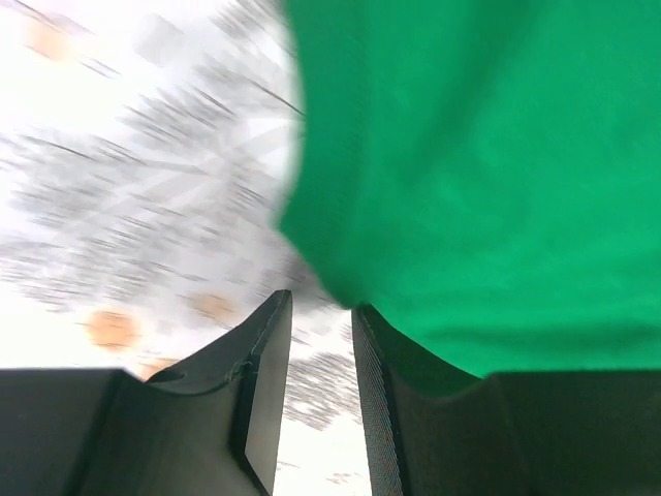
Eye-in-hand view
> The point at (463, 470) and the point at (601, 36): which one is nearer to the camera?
The point at (463, 470)
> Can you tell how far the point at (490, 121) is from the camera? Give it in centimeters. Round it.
12 cm
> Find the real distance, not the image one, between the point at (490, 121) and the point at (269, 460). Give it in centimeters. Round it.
11 cm
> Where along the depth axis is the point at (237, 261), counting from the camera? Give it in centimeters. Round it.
15 cm
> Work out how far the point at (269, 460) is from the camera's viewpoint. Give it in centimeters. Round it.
10 cm
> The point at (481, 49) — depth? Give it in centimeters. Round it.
11 cm
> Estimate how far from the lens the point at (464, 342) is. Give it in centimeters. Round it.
17 cm
